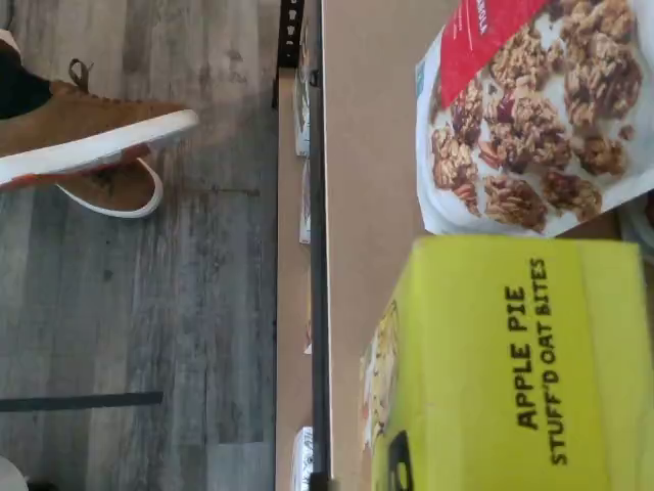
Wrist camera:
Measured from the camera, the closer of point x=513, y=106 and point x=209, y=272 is point x=513, y=106.
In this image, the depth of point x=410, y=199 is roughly 30.5 centimeters.
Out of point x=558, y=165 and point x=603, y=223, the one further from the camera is point x=603, y=223.
